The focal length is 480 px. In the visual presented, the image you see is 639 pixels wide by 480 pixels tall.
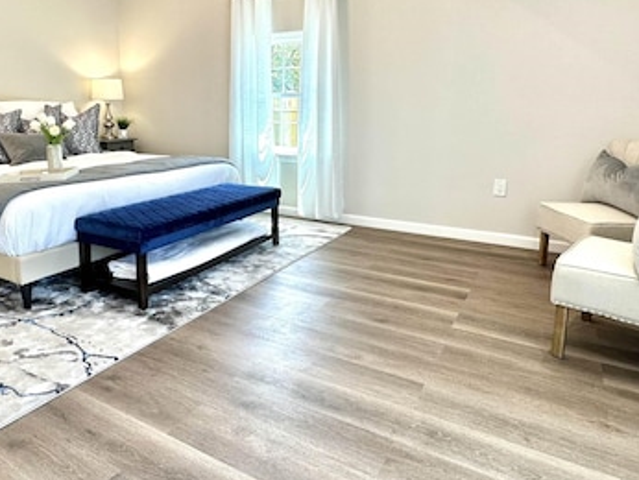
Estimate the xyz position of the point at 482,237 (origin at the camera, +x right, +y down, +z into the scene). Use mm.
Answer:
(1280, -65, 4045)

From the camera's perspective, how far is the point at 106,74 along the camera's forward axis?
5.25 metres

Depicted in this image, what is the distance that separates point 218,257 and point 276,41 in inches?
94.8

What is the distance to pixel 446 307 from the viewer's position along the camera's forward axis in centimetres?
281

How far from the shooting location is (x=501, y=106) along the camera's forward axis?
12.2ft

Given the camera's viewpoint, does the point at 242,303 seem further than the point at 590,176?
No

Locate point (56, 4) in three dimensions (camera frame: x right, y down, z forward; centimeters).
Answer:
(-280, -250, 454)

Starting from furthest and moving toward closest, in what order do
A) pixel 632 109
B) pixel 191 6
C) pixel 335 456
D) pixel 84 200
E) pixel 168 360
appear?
pixel 191 6
pixel 632 109
pixel 84 200
pixel 168 360
pixel 335 456

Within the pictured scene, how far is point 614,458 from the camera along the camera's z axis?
5.71ft

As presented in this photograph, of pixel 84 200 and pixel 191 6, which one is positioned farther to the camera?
pixel 191 6

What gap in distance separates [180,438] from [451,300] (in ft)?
5.75

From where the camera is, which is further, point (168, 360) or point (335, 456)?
point (168, 360)

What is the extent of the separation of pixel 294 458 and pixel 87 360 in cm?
104

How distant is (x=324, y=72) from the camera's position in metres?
4.15

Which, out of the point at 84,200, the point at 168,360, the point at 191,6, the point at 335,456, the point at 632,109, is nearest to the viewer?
the point at 335,456

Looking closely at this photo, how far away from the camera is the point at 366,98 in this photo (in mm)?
4168

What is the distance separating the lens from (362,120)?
424 cm

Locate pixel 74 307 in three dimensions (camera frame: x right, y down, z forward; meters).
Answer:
(-1.35, 0.35, 2.59)

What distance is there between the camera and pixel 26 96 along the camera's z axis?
14.8 feet

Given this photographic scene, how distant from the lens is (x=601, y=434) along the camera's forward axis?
1.85 metres

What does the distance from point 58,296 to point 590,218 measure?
3.09 metres

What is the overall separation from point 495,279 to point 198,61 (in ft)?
11.8

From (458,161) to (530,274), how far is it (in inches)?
42.4
